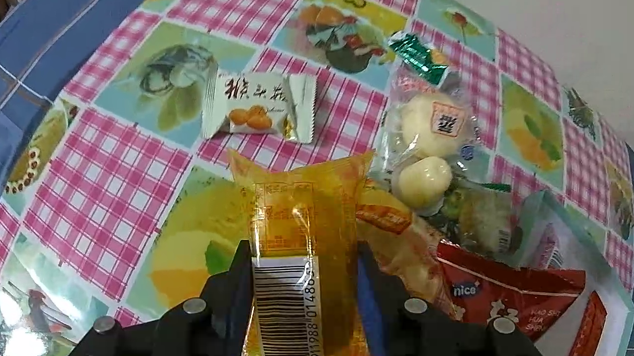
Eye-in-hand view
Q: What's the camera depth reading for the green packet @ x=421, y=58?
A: 22.4 centimetres
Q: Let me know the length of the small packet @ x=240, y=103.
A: 8.8 centimetres
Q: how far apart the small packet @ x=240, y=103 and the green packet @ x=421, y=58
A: 15.0 centimetres
